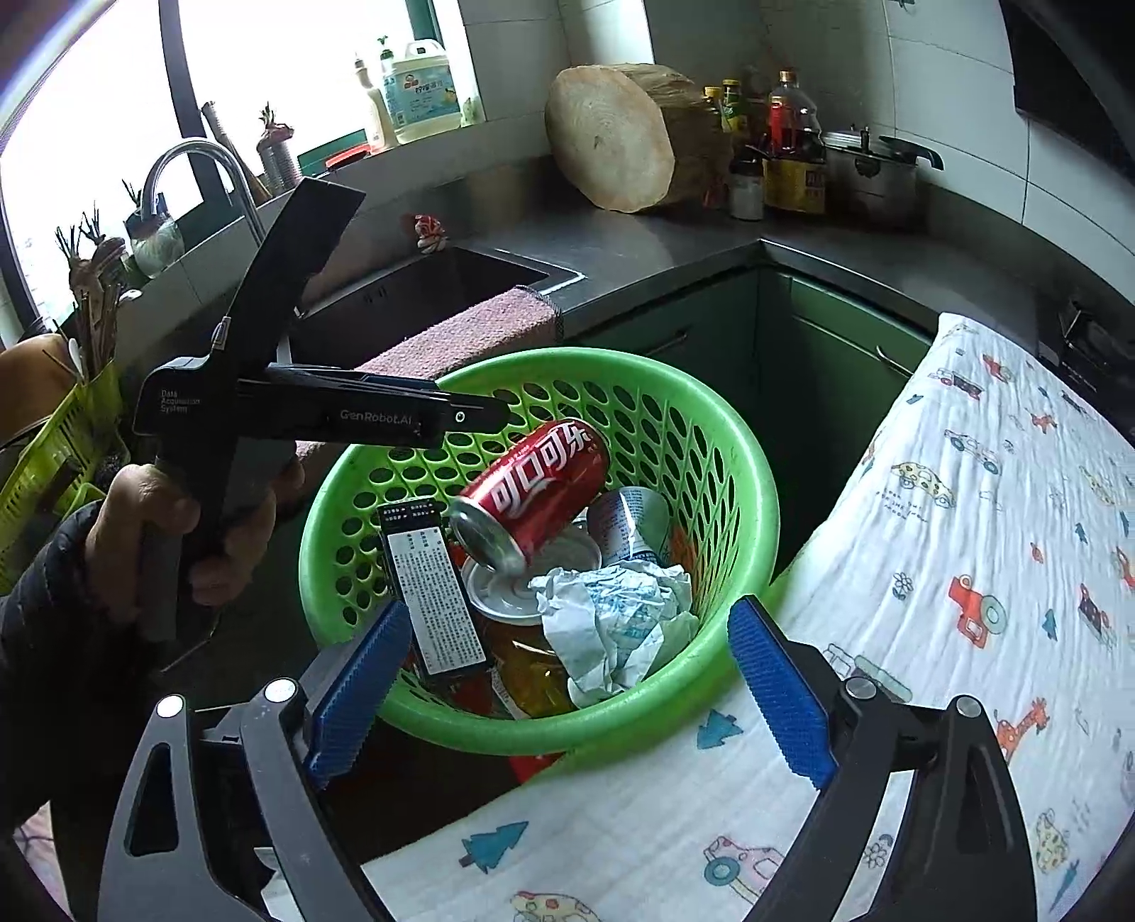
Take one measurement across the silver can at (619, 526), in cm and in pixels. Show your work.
Physical size ≈ 5.7 cm
Edge pixels: (587, 528), (669, 524)
Size in pixels = √((669 - 587)² + (528 - 524)²) = 82 px
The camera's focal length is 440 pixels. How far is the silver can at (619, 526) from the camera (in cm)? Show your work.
Depth = focal length · physical size / size in pixels = 440 · 5.7 / 82 = 30.6 cm
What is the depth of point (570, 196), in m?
0.811
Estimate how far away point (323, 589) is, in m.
0.209
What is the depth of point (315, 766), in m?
0.056
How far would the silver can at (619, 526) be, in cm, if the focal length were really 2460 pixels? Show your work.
Depth = focal length · physical size / size in pixels = 2460 · 5.7 / 82 = 171.0 cm
